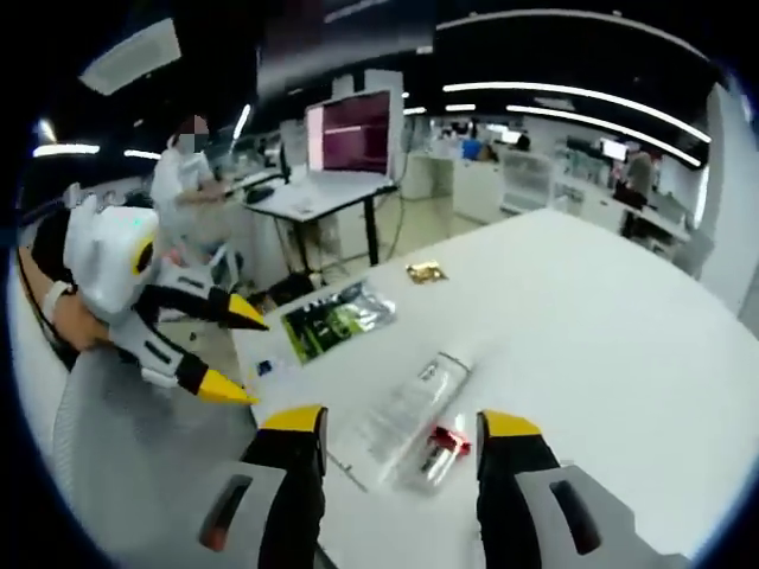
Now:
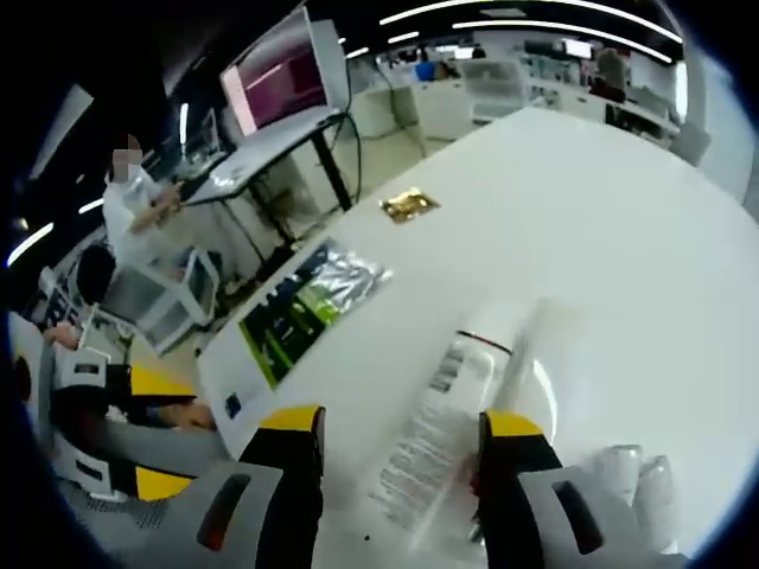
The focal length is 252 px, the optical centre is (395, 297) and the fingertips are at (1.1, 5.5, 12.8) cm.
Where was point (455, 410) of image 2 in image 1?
[428, 393]
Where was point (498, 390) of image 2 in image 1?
[456, 388]
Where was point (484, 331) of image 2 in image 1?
[455, 355]
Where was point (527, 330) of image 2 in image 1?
[483, 360]
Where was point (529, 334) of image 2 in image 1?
[482, 363]
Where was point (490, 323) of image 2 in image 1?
[460, 351]
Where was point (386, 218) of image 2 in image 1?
[407, 278]
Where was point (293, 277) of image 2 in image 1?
[333, 298]
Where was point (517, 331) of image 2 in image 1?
[476, 359]
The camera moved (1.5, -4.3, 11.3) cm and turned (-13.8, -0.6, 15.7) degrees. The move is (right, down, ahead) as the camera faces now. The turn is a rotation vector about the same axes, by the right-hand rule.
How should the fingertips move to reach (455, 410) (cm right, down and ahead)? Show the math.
Match in image 1: (428, 393)
Lens distortion: small
Corrected for the turn = (428, 393) rotated by (13.8, 0.6, -15.7) degrees = (444, 317)
Shift in y = 317 - 410 = -93 px
Pixels from centre = 317 - 297 = 20 px
Depth = (focal length × move down - pixels from centre × move ahead) / shift = (252 × (-4.3) - 20 × 11.3) / (-93) = (-1083.6 - 226) / (-93) = -1309.6 / (-93) = 14.1 cm
Right of the camera ≈ 3.7 cm
Down from the camera ≈ 7.0 cm
From the fingertips = (right, down, depth) - fingertips = (3.7, 7.0, 14.1) - (1.1, 5.5, 12.8) = (2.6, 1.5, 1.3) cm
Between the fingers? maybe
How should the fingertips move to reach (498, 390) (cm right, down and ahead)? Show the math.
Match in image 1: (456, 388)
Lens distortion: large, but it has little effect on this depth
Corrected for the turn = (456, 388) rotated by (13.8, 0.6, -15.7) degrees = (469, 306)
Shift in y = 306 - 390 = -84 px
Pixels from centre = 306 - 297 = 9 px
Depth = (focal length × move down - pixels from centre × move ahead) / shift = (252 × (-4.3) - 9 × 11.3) / (-84) = (-1083.6 - 101.7) / (-84) = -1185.3 / (-84) = 14.1 cm
Right of the camera ≈ 6.4 cm
Down from the camera ≈ 5.8 cm
From the fingertips = (right, down, depth) - fingertips = (6.4, 5.8, 14.1) - (1.1, 5.5, 12.8) = (5.3, 0.3, 1.3) cm
Between the fingers? no
